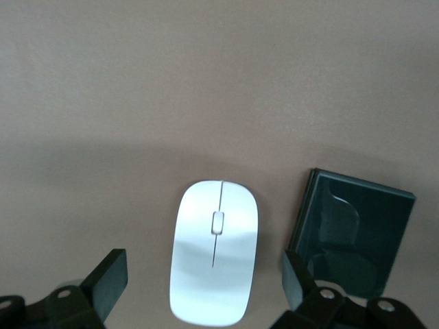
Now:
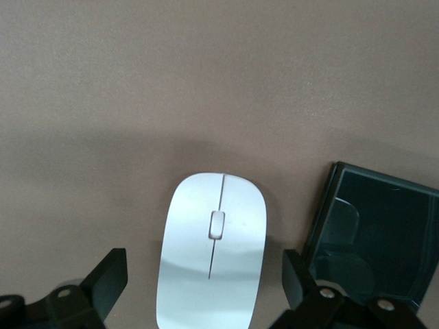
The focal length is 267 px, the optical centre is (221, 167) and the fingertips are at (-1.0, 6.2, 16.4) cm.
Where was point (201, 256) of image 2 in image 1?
[205, 248]
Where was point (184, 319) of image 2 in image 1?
[193, 300]
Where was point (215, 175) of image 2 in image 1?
[215, 182]
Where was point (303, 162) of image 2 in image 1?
[287, 169]
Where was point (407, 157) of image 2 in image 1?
[372, 162]
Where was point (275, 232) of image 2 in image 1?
[265, 227]
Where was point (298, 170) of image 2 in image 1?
[282, 176]
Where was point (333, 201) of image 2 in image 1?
[311, 200]
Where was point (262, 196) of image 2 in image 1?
[254, 198]
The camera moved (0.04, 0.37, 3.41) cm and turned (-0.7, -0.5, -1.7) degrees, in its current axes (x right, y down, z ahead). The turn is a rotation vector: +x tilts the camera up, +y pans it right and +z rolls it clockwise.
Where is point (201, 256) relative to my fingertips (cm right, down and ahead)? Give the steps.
Same point in image 1: (205, 248)
Lens distortion: small
With the camera's turn undone = (205, 248) rotated by (0.7, 0.5, 1.7) degrees = (205, 244)
Disparity in y = 244 − 256 = -12 px
Pixels from centre = 244 − 167 = 77 px
Depth = (focal length × move down − pixels from centre × move ahead) ÷ disparity = (267 × 0.37 − 77 × 3.41) ÷ (-12) = (98.79 − 262.57) ÷ (-12) = -163.78 ÷ (-12) = 13.6 cm
Right of the camera = (x − centre x) × depth ÷ focal length = (201 − 221) × 13.6 ÷ 267 = -1.0 cm
Down from the camera = (y − centre y) × depth ÷ focal length = (256 − 167) × 13.6 ÷ 267 = 4.5 cm
Offset = (right, down, depth) − fingertips = (-1.0, 4.5, 13.6) − (-1.0, 6.2, 16.4) = (0.0, -1.7, -2.8) cm
Between the fingers? no
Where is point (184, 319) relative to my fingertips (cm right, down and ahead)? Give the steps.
Same point in image 1: (193, 300)
Lens distortion: small
With the camera's turn undone = (193, 300) rotated by (0.7, 0.5, 1.7) degrees = (192, 295)
Disparity in y = 295 − 319 = -24 px
Pixels from centre = 295 − 167 = 128 px
Depth = (focal length × move down − pixels from centre × move ahead) ÷ disparity = (267 × 0.37 − 128 × 3.41) ÷ (-24) = (98.79 − 436.48) ÷ (-24) = -337.69 ÷ (-24) = 14.1 cm
Right of the camera = (x − centre x) × depth ÷ focal length = (184 − 221) × 14.1 ÷ 267 = -2.0 cm
Down from the camera = (y − centre y) × depth ÷ focal length = (319 − 167) × 14.1 ÷ 267 = 8.0 cm
Offset = (right, down, depth) − fingertips = (-2.0, 8.0, 14.1) − (-1.0, 6.2, 16.4) = (-1.0, 1.8, -2.3) cm
Between the fingers? maybe
